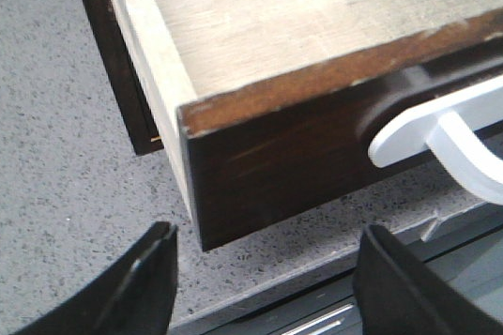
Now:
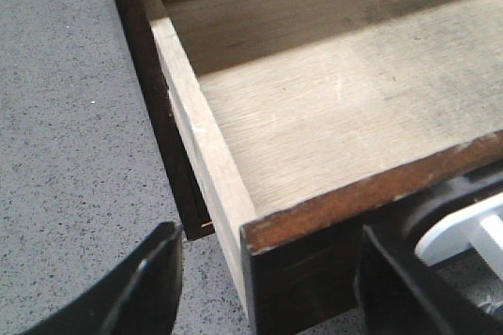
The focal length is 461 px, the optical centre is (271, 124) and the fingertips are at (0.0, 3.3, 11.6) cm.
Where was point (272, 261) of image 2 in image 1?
[213, 149]
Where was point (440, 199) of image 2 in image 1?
[399, 94]
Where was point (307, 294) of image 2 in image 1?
[254, 192]
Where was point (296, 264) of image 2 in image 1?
[238, 153]
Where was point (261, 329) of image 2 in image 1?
[204, 228]
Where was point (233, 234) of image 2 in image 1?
[172, 123]
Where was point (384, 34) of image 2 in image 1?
out of view
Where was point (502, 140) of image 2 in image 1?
[472, 27]
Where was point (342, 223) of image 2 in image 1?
[293, 109]
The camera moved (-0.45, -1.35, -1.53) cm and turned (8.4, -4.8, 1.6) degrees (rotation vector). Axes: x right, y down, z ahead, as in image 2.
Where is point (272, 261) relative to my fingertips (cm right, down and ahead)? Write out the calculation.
Match in image 1: (213, 149)
Lens distortion: small
With the camera's turn undone = (213, 149) rotated by (-8.4, 4.8, -1.6) degrees = (253, 219)
Parallax in y = 219 − 261 = -42 px
Pixels from centre = 219 − 124 = 95 px
Depth = (focal length × move down − pixels from centre × move ahead) ÷ parallax = (461 × (-1.35) − 95 × (-1.53)) ÷ (-42) = (-622.35 − (-145.35)) ÷ (-42) = -477 ÷ (-42) = 11.4 cm
Right of the camera = (x − centre x) × depth ÷ focal length = (272 − 271) × 11.4 ÷ 461 = 0.0 cm
Down from the camera = (y − centre y) × depth ÷ focal length = (261 − 124) × 11.4 ÷ 461 = 3.4 cm
Offset = (right, down, depth) − fingertips = (0.0, 3.4, 11.4) − (0.0, 3.3, 11.6) = (0.0, 0.1, -0.2) cm
Between the fingers? yes
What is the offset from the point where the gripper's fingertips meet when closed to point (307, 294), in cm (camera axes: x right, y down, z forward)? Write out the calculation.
Match in image 1: (254, 192)
Lens distortion: small
With the camera's turn undone = (254, 192) rotated by (-8.4, 4.8, -1.6) degrees = (296, 263)
Parallax in y = 263 − 294 = -31 px
Pixels from centre = 263 − 124 = 139 px
Depth = (focal length × move down − pixels from centre × move ahead) ÷ parallax = (461 × (-1.35) − 139 × (-1.53)) ÷ (-31) = (-622.35 − (-212.67)) ÷ (-31) = -409.68 ÷ (-31) = 13.2 cm
Right of the camera = (x − centre x) × depth ÷ focal length = (307 − 271) × 13.2 ÷ 461 = 1.0 cm
Down from the camera = (y − centre y) × depth ÷ focal length = (294 − 124) × 13.2 ÷ 461 = 4.9 cm
Offset = (right, down, depth) − fingertips = (1.0, 4.9, 13.2) − (0.0, 3.3, 11.6) = (1.0, 1.6, 1.6) cm
Between the fingers? no
